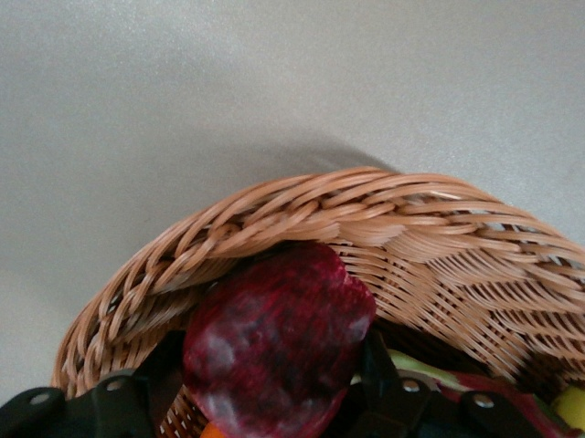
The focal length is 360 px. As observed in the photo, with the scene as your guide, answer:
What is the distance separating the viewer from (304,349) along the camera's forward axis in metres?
0.125

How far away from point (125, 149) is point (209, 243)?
9.3cm

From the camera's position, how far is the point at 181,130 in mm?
169

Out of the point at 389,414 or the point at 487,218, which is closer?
the point at 389,414

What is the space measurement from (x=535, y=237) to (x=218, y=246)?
10.6cm

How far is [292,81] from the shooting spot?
0.532 feet

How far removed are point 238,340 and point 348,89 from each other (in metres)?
0.118

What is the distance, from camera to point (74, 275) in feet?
0.627

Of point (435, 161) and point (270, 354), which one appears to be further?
point (435, 161)

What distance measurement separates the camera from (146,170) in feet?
0.574

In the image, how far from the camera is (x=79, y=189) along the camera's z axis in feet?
0.585

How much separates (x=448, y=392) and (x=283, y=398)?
65 mm

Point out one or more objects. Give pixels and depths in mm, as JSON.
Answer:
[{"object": "dark red apple", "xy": [274, 348], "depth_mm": 122}, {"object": "basket wall", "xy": [366, 205], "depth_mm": 114}]

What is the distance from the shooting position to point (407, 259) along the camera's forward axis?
6.19 inches

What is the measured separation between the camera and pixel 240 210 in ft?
0.358

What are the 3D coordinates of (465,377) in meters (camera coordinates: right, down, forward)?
(0.073, 0.066, 0.150)

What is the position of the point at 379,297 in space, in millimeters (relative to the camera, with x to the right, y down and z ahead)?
(41, 37, 173)
